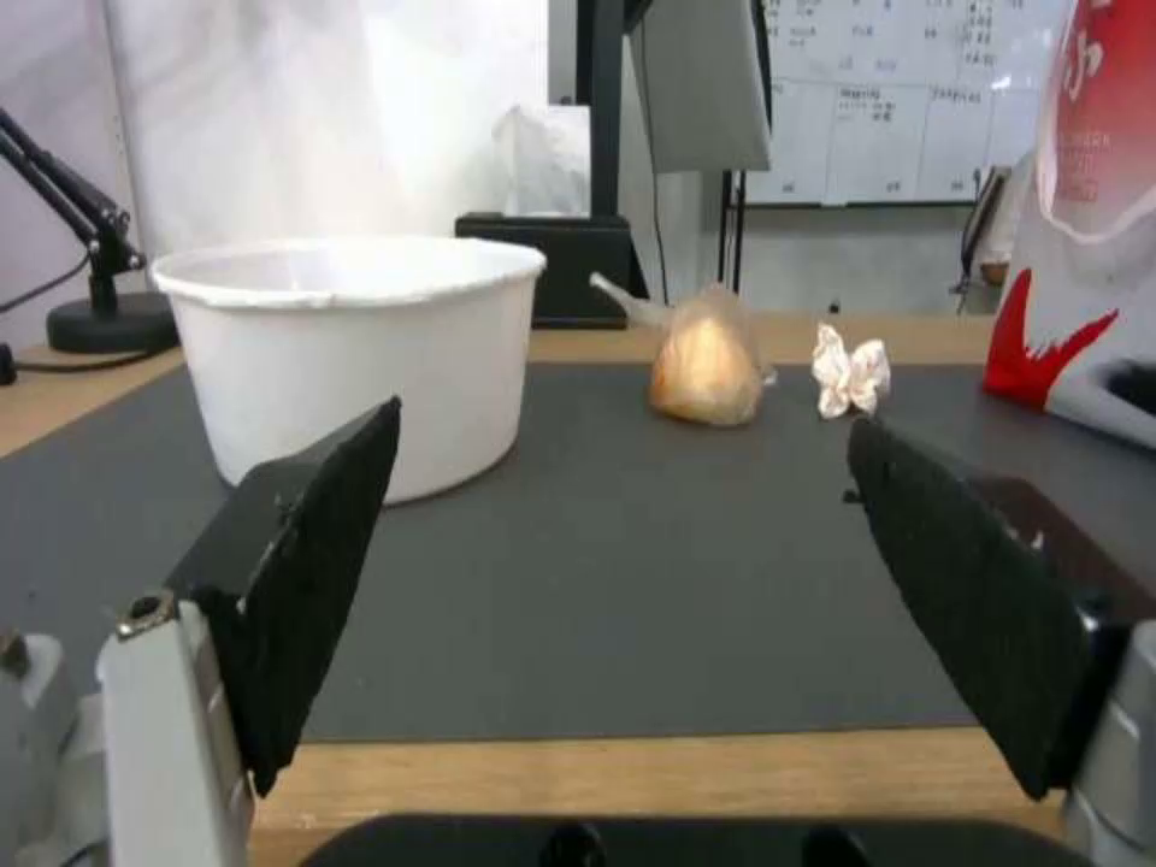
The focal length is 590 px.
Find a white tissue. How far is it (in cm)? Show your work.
Position in the image: (853, 381)
Endpoints: (812, 370), (890, 370)
Apparent span = 890 − 812 = 78 px
True span ≈ 5.8 cm
Depth = focal length × true span ÷ apparent span = 590 × 5.8 ÷ 78 = 43.9 cm
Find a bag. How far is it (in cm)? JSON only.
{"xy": [1073, 338], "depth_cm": 41.5}
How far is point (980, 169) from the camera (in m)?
2.89
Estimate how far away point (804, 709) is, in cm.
20.4
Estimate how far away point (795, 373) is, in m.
0.53
